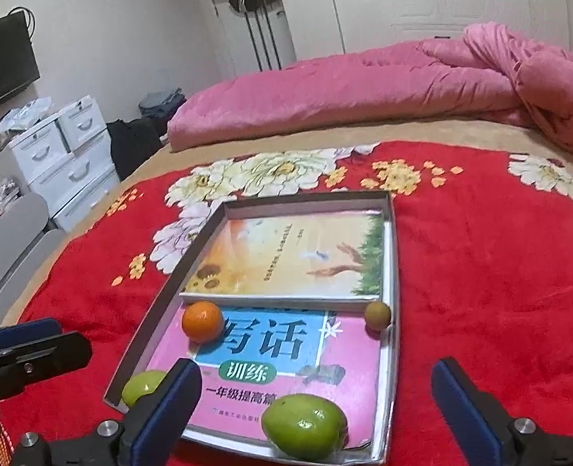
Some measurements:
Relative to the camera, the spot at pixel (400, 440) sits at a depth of 0.16 m.
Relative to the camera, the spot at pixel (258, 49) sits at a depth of 2.99 m.
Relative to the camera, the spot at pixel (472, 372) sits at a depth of 0.18 m.
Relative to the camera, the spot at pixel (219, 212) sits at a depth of 0.43 m.
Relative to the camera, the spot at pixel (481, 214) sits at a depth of 0.31 m.
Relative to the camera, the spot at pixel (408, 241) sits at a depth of 0.32 m.
